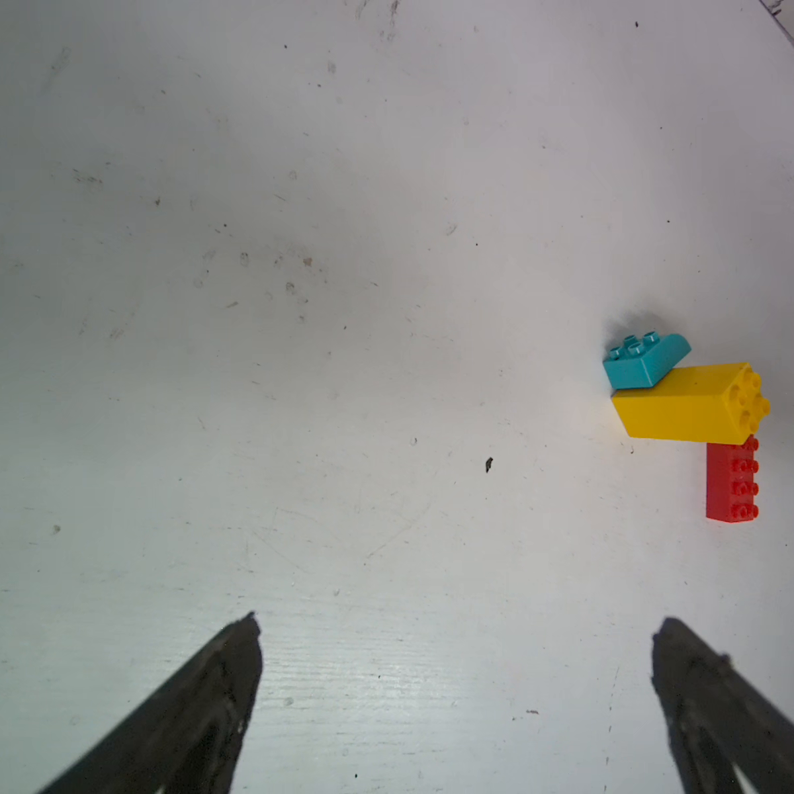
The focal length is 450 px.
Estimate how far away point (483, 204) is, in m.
0.262
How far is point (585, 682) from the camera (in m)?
0.288
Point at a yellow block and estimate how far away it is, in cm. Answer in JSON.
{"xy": [704, 403], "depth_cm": 24.9}
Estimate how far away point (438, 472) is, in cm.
24.3
